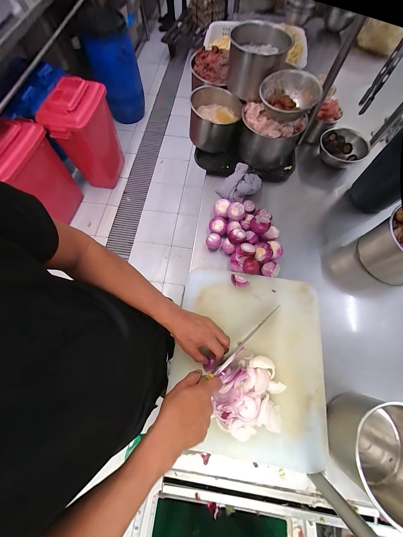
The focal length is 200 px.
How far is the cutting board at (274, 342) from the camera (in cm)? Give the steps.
Edge pixels: (252, 275), (265, 465)
Actual span ≈ 45.1 cm
Span in pixels = sqrt((265 - 252)^2 + (465 - 275)^2) = 190 px
Depth = focal length * actual span / span in pixels = 200 * 45.1 / 190 = 47.5 cm
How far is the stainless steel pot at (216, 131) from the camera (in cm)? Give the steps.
Edge pixels: (215, 86), (215, 153)
Actual span ≈ 23.3 cm
Span in pixels = 153 - 86 = 67 px
Depth = focal length * actual span / span in pixels = 200 * 23.3 / 67 = 69.6 cm
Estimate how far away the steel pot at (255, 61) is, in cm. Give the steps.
Edge pixels: (256, 20), (256, 100)
Actual span ≈ 24.1 cm
Span in pixels = 100 - 20 = 80 px
Depth = focal length * actual span / span in pixels = 200 * 24.1 / 80 = 60.2 cm
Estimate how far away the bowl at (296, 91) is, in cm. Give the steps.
Edge pixels: (259, 94), (322, 94)
Actual span ≈ 17.3 cm
Span in pixels = 322 - 259 = 63 px
Depth = focal length * actual span / span in pixels = 200 * 17.3 / 63 = 54.9 cm
